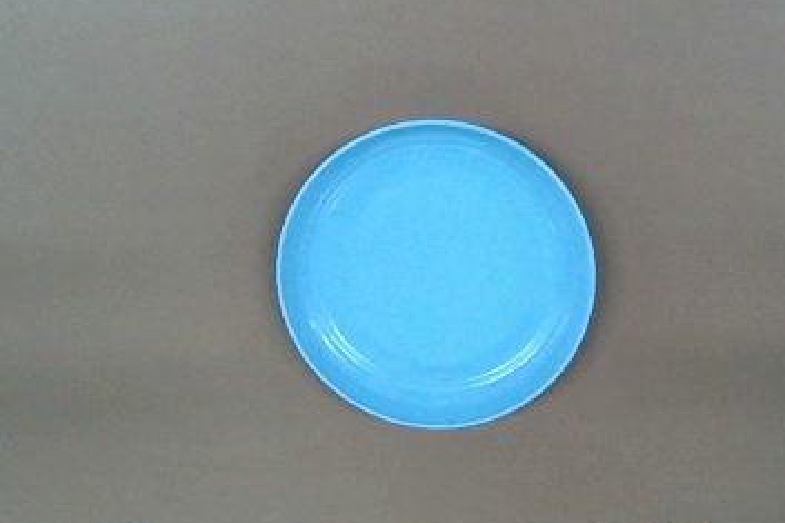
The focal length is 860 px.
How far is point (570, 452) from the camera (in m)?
0.59
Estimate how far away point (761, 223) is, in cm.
54.6
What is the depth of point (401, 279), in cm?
55.7
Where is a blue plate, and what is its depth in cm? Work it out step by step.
Position in the image: (439, 274)
Edge pixels: (274, 274), (597, 274)
Apparent span = 597 - 274 = 323 px
Real span: about 20.3 cm
Depth = focal length * real span / apparent span = 860 * 20.3 / 323 = 54.0 cm
